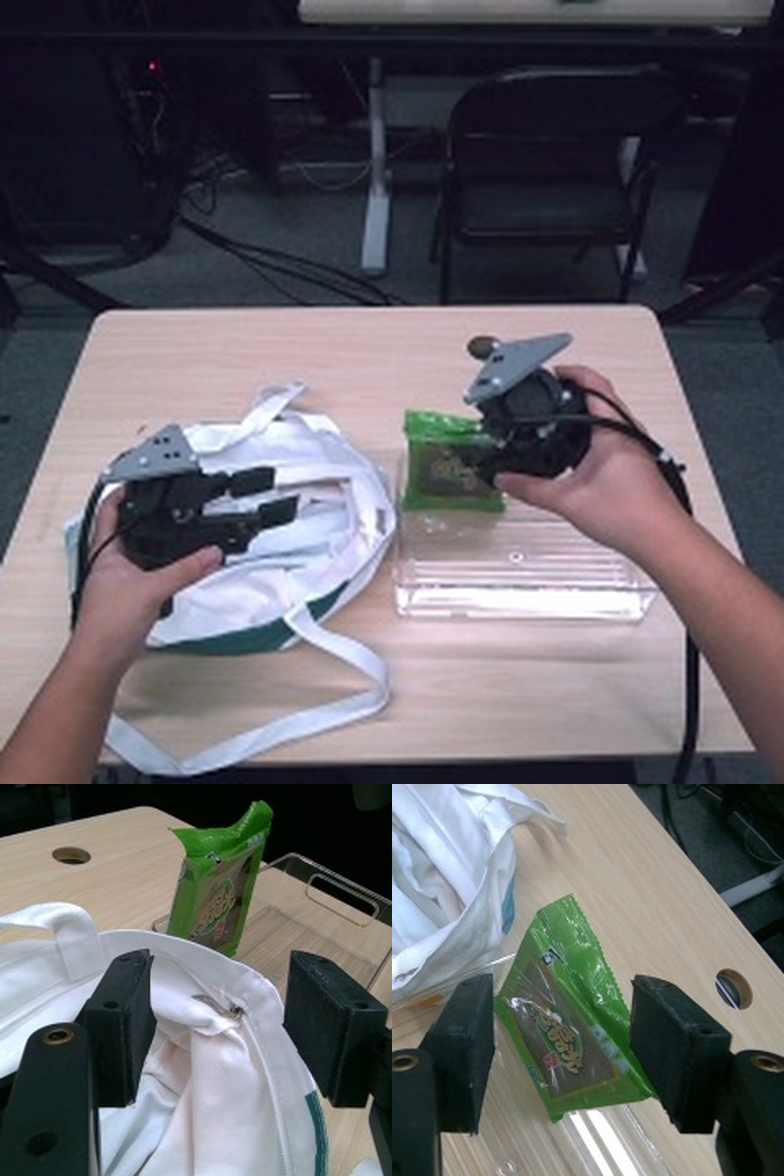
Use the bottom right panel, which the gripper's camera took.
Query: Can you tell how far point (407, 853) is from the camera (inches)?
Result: Approximately 11.6 in.
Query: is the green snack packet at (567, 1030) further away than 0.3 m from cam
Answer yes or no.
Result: No
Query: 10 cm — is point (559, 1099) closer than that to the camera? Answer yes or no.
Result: No
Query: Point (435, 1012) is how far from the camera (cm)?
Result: Somewhere near 28.1 cm.
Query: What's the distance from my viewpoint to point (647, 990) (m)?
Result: Estimated at 0.097 m.
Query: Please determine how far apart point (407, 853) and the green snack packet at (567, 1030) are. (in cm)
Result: approx 22.6 cm
